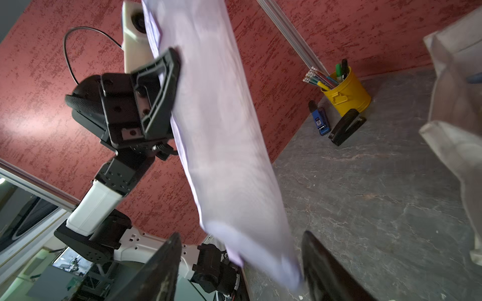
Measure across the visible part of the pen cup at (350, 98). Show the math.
Real size ≈ 11.0 cm
Edge pixels: (339, 83), (361, 111)
Apparent size = √((361 − 339)² + (111 − 83)²) = 36 px
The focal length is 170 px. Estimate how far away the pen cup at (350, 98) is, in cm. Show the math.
Distance = focal length × real size ÷ apparent size = 170 × 11.0 ÷ 36 = 51.9 cm
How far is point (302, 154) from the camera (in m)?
0.61
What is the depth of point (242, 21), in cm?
65.4
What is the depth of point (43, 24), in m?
0.53
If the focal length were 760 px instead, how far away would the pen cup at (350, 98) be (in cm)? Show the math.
Distance = focal length × real size ÷ apparent size = 760 × 11.0 ÷ 36 = 232.2 cm
